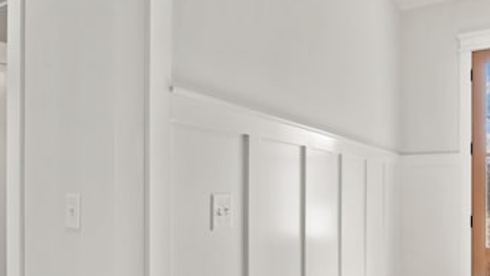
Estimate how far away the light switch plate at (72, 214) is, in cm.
149.0
